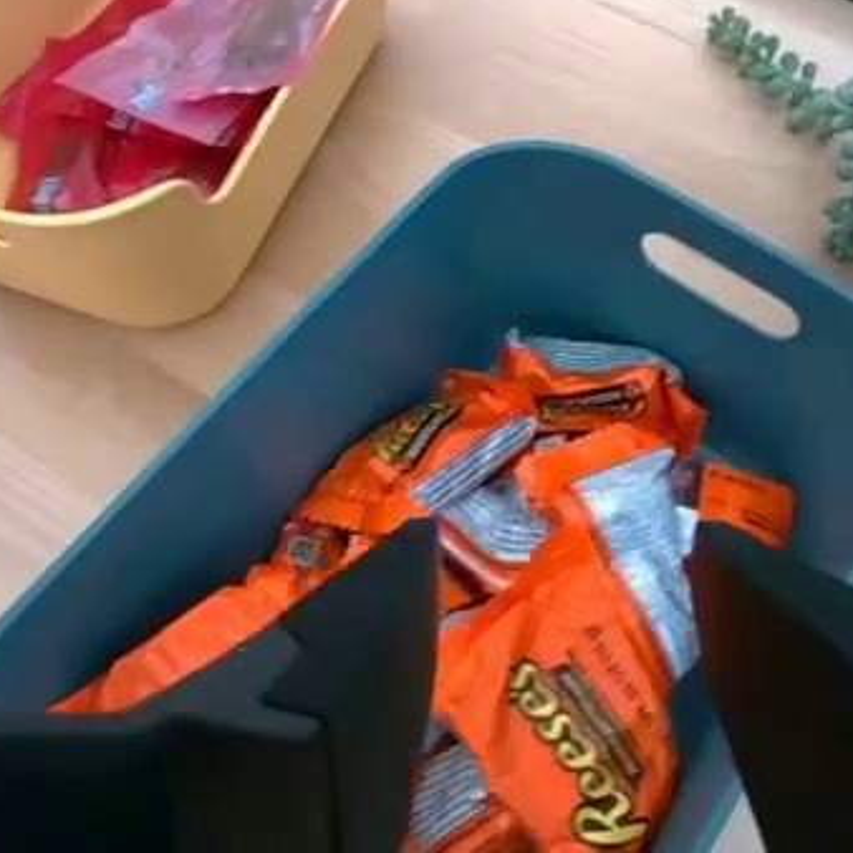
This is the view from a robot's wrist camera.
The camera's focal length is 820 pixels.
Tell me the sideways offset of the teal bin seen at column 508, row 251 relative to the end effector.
left: 0.6 centimetres
